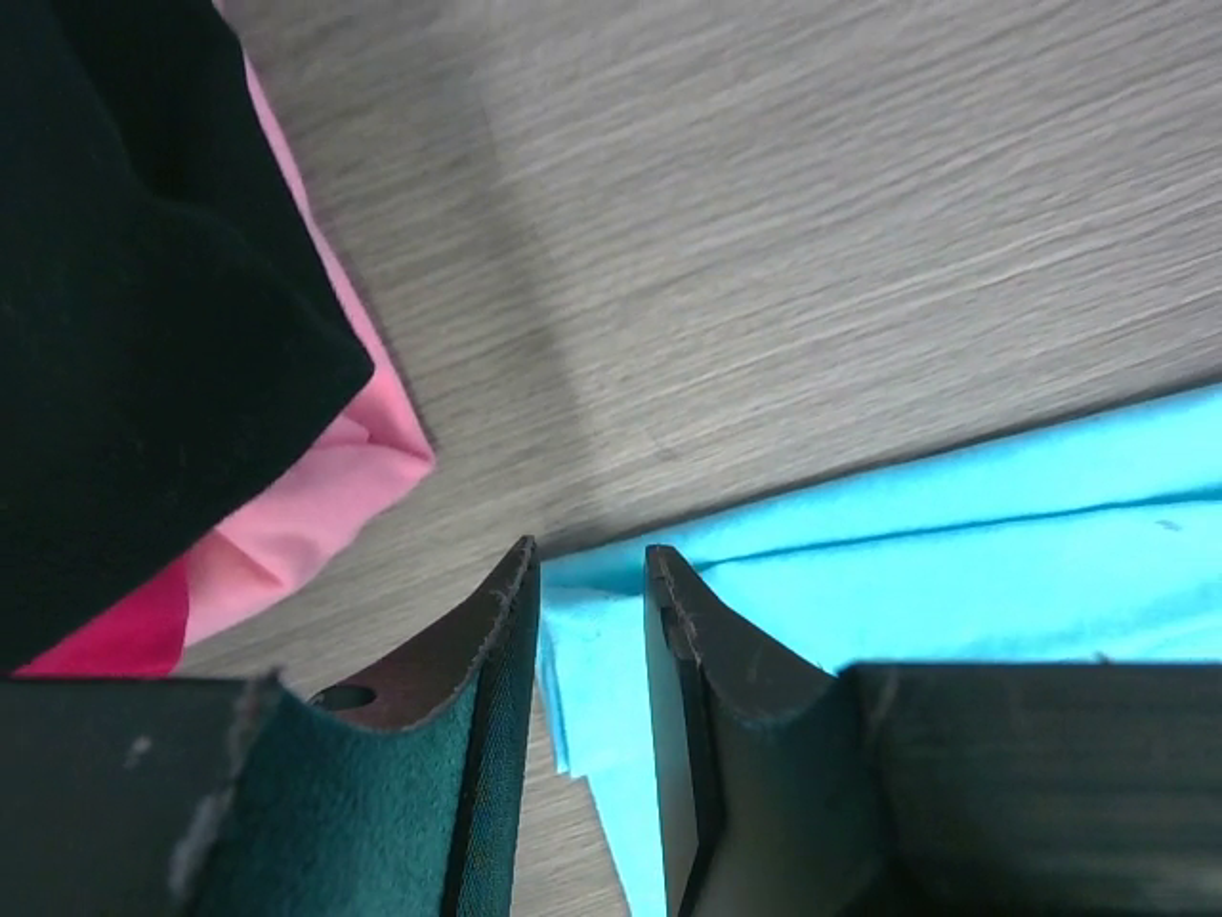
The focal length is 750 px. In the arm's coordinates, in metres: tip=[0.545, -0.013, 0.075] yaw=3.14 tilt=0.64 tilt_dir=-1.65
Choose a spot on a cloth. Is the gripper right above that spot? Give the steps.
Cloth: pixel (1058, 543)
Going straight down, the gripper lands at: (585, 481)
Error right in the image ≈ 0.138 m
Error up in the image ≈ -0.021 m
Image right, in the arm's axes = (cos(yaw), sin(yaw)) = (cos(3.14), sin(3.14)) = (-1.000, 0.002)
Image up, in the arm's axes = (-sin(yaw), cos(yaw)) = (-0.002, -1.000)
Move = error right × image right + error up × image up = 0.138 × (-1.000, 0.002) + (-0.021) × (-0.002, -1.000) = (-0.138, 0.021) m
Goal = tip + move = (0.545, -0.013) + (-0.138, 0.021) = (0.407, 0.008) m
Distance to move = √((-0.138)² + 0.021²) = 0.140 m
Lined up (within 0.02 m)? 0.140 ≥ 0.02, so no
